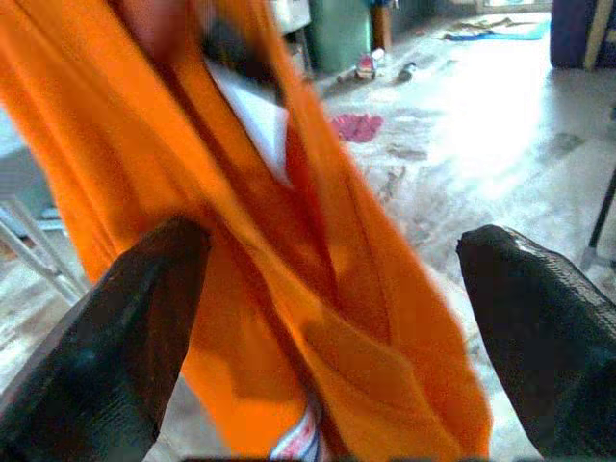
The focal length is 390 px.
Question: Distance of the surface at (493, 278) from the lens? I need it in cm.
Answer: 8.5

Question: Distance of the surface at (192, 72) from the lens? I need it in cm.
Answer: 8.4

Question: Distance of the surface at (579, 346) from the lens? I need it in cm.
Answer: 6.0

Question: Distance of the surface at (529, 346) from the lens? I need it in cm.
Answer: 7.3

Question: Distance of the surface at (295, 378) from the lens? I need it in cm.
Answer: 12.5

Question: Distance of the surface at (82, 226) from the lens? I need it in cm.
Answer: 10.2

